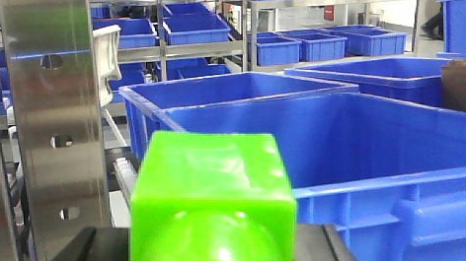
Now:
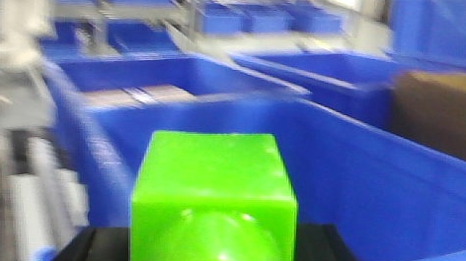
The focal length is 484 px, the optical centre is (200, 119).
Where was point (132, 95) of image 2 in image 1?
hidden
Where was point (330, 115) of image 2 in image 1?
[379, 101]
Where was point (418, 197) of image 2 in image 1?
[465, 159]
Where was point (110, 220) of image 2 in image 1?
hidden
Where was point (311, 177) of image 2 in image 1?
[368, 162]
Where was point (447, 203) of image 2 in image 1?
out of view
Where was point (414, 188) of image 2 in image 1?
[461, 151]
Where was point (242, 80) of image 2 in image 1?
[295, 85]
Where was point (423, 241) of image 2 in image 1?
out of view
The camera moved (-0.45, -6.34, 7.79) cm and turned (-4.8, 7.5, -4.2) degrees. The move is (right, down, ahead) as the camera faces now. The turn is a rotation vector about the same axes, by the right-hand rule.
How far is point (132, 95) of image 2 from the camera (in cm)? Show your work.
Match in image 1: hidden, so can't triangulate
Depth by eye: about 100.4 cm
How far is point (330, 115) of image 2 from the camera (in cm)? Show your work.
Match in image 1: (379, 101)
Lens distortion: small
Without the rotation = (379, 101) rotated by (4.8, -7.5, 4.2) degrees = (313, 72)
Disparity in y = 72 - 115 = -43 px
Pixels from centre = 72 - 119 = -47 px
Depth = (focal length * move down - pixels from centre * move ahead) / disparity = (484 * (-6.34) - (-47) * 7.79) / (-43) = (-3068.56 - (-366.13)) / (-43) = -2702.43 / (-43) = 62.8 cm
